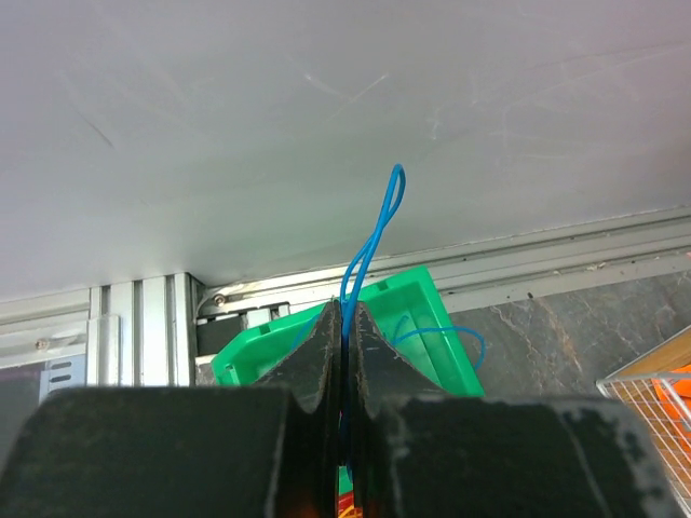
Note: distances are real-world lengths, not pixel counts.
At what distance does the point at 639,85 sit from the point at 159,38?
25.4cm

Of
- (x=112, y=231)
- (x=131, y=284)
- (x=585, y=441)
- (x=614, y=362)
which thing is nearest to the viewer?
(x=585, y=441)

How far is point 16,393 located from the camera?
35.6 centimetres

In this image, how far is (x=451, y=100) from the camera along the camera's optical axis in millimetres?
226

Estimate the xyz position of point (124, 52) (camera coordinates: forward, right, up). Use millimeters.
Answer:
(164, -89, 81)

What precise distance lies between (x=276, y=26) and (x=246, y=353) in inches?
8.92

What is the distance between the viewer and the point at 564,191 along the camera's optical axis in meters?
0.36

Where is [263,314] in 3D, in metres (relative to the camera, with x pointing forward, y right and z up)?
(0.397, -0.083, -0.051)

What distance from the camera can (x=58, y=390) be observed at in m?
0.36

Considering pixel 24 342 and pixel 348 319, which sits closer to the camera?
pixel 348 319

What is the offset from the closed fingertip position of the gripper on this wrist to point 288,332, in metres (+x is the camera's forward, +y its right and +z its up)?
(0.158, -0.044, -0.033)

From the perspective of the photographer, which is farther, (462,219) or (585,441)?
(462,219)

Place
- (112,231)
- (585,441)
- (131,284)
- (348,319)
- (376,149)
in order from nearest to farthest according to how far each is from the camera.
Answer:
(585,441) < (348,319) < (376,149) < (112,231) < (131,284)

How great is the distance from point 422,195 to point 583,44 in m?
0.14

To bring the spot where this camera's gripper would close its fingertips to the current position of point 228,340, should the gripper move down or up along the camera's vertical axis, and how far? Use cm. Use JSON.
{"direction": "down", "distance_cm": 5.4}

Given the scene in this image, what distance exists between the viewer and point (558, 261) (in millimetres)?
412

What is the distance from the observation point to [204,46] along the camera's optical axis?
168 mm

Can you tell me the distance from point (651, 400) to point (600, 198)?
7.02 inches

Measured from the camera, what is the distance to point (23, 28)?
5.86 inches

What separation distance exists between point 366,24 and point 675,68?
184 millimetres

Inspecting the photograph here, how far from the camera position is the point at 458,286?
40.1 cm

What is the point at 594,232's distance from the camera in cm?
43.8

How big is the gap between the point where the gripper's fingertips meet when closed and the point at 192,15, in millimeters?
124

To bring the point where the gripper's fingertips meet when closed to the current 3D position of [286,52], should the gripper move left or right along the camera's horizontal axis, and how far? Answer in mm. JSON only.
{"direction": "left", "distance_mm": 25}

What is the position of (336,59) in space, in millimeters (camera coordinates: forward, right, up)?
(186, -7, 89)

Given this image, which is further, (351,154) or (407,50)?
(351,154)

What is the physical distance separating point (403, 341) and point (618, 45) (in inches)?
9.94
